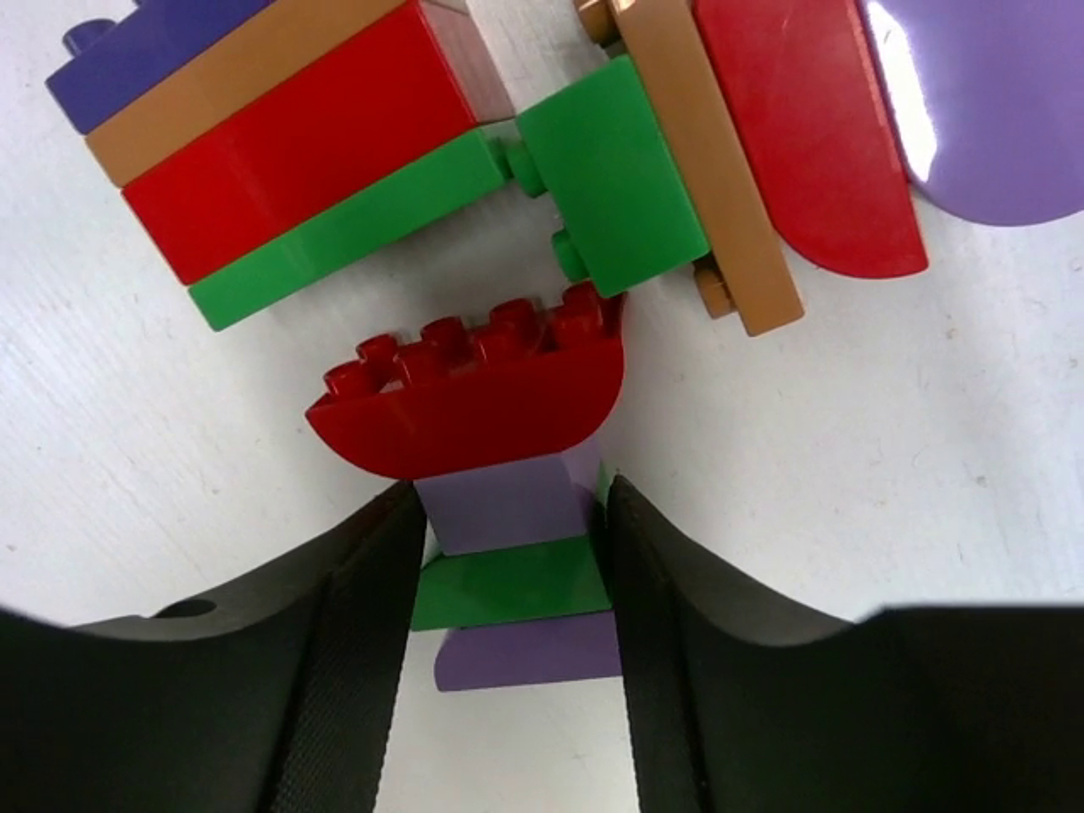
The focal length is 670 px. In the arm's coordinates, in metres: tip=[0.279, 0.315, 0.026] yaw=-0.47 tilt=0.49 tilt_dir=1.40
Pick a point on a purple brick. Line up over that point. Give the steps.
Purple brick: pixel (573, 647)
Going straight down, the gripper lands at: (514, 490)
Gap right in the picture ≈ 0.016 m
Gap up in the picture ≈ -0.028 m
Picture right, in the arm's axes = (cos(yaw), sin(yaw)) = (cos(-0.47), sin(-0.47)) = (0.892, -0.453)
Picture up, in the arm's axes = (-sin(yaw), cos(yaw)) = (0.453, 0.892)
Move = gap right × picture right + gap up × picture up = 0.016 × (0.892, -0.453) + (-0.028) × (0.453, 0.892) = (0.002, -0.032) m
Goal = tip + move = (0.279, 0.315) + (0.002, -0.032) = (0.281, 0.283) m
Distance to move = √(0.002² + (-0.032)²) = 0.032 m
Lined up to begin with (within 0.02 m)? 0.032 ≥ 0.02, so no
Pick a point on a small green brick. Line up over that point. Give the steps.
Small green brick: pixel (597, 144)
Going straight down, the gripper lands at: (514, 490)
Gap right in the picture ≈ 0.017 m
Gap up in the picture ≈ 0.073 m
Picture right, in the arm's axes = (cos(yaw), sin(yaw)) = (cos(-0.47), sin(-0.47)) = (0.892, -0.453)
Picture up, in the arm's axes = (-sin(yaw), cos(yaw)) = (0.453, 0.892)
Move = gap right × picture right + gap up × picture up = 0.017 × (0.892, -0.453) + 0.073 × (0.453, 0.892) = (0.048, 0.057) m
Goal = tip + move = (0.279, 0.315) + (0.048, 0.057) = (0.327, 0.372) m
Distance to move = √(0.048² + 0.057²) = 0.075 m
Lined up to begin with (within 0.02 m)? 0.075 ≥ 0.02, so no
